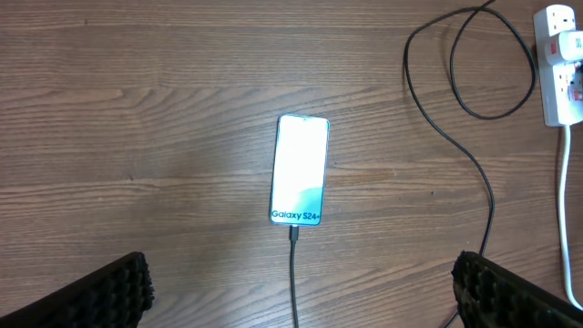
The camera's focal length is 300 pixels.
Quick one: the spot at column 465, row 232 or the spot at column 544, row 311, which is farther out from the camera?
spot at column 465, row 232
Checking: how far is the spot at column 267, row 25 from my camera right now (centimeters)? Just the number.
44.0
depth from camera for the spot at column 459, row 69
(Unit: centimeters) Just the number.
49.8
Would you say the spot at column 65, row 79 sits under 20 centimetres away from the camera? (yes/no)
no
how far away is the spot at column 328, row 134 from the camera in this shot
(Unit: centimeters) Just the number.
45.0
Camera-to-spot at column 529, row 299 range (centimeters)? Just the number.
6.6
